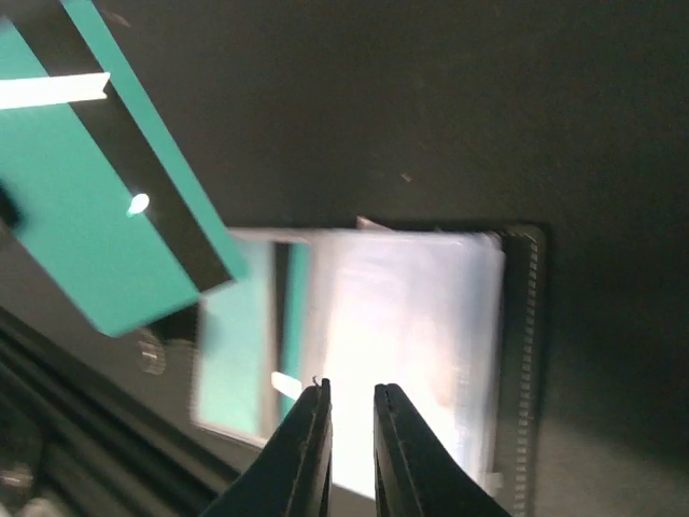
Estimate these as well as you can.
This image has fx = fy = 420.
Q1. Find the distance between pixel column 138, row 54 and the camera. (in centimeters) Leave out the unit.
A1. 25.2

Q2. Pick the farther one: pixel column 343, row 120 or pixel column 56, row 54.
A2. pixel column 343, row 120

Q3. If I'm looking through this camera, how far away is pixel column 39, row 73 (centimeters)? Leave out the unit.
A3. 10.3

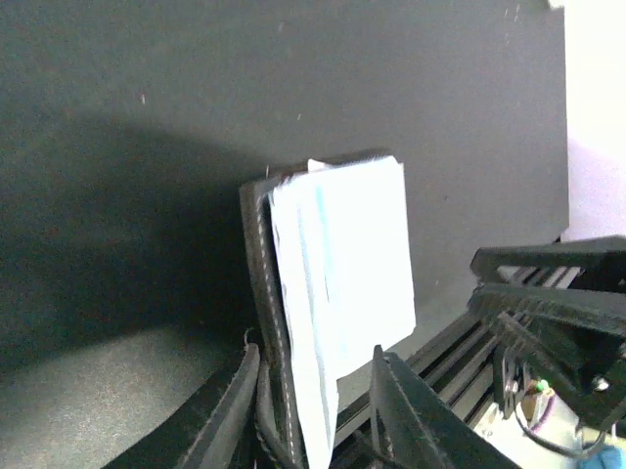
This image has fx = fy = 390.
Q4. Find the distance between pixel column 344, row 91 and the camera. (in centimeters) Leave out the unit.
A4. 18.7

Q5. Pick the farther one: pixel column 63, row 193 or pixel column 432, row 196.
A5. pixel column 432, row 196

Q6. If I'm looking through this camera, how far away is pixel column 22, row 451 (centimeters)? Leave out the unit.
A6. 9.8

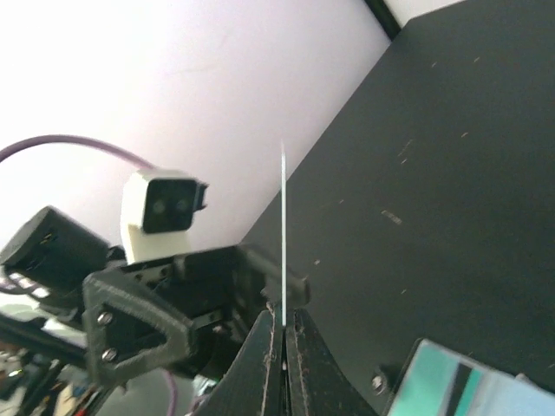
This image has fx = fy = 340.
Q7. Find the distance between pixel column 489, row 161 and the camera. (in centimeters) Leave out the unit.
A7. 40.0

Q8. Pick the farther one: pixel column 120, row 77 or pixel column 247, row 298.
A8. pixel column 120, row 77

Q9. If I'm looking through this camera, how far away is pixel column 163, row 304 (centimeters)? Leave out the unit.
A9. 18.0

